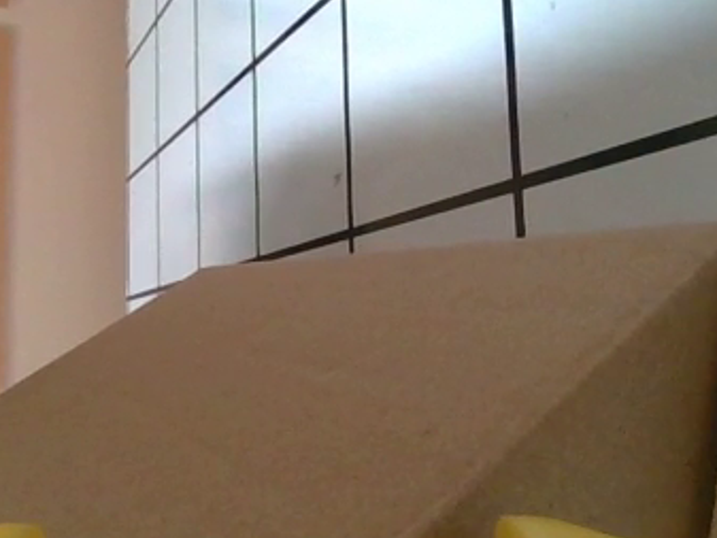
Where along the depth axis is pixel (x=418, y=271), counting from the camera?
(1) 299 mm
(2) 181 mm
(2)
Relative to the camera, is pixel (x=477, y=322) farther off than pixel (x=154, y=394)?
(1) No
(2) Yes
(1)
Depth check: is pixel (x=643, y=15) in front of pixel (x=554, y=464) from the camera's point of view?
(1) No
(2) Yes
(1)
From this vantage point, how far off is pixel (x=288, y=56)?
(1) 190 mm
(2) 542 mm
(3) 270 mm
(4) 382 mm
(4)
Please report the distance between the lens and pixel (x=524, y=360).
(1) 61 mm
(2) 29 mm
(3) 14 mm
(4) 125 mm
(4)
